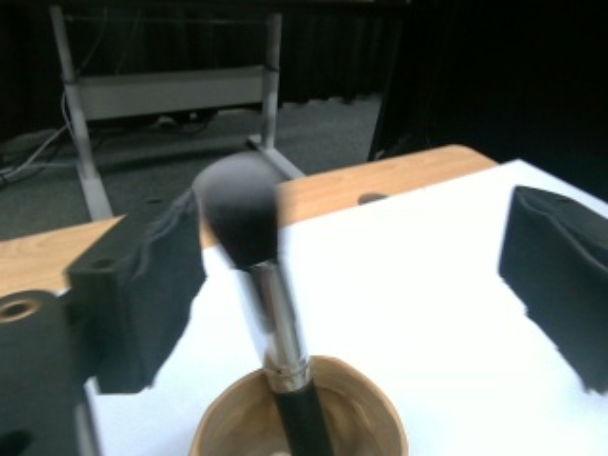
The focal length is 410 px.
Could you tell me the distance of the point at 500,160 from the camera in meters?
1.25

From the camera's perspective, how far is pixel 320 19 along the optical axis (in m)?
2.23

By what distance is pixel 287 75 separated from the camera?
233.2 cm

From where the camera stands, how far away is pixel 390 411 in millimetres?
156

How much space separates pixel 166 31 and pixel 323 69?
1.00 m

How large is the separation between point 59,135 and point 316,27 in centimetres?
138.8

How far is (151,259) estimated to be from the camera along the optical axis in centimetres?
7.8

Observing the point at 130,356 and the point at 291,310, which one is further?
the point at 291,310

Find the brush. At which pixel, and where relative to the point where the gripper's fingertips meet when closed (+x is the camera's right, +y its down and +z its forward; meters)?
[247,223], offset (-0.033, -0.004, 0.023)

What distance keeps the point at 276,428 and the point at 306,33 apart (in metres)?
2.35

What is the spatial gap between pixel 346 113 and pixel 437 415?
8.152 ft

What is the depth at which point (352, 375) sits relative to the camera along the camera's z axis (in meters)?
0.17

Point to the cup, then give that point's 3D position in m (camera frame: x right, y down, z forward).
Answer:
(373, 422), at (0.028, 0.078, 0.164)

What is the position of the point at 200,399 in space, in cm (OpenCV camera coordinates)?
(-5.8, 9.7, 23.4)

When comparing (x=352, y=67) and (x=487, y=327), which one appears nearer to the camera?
(x=487, y=327)

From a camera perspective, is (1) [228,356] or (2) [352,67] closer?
(1) [228,356]

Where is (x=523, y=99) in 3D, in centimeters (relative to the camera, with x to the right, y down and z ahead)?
(62.9, -36.7, 114.7)

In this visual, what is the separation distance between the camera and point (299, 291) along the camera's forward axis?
0.31 metres

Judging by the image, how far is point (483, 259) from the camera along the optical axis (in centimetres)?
37.5
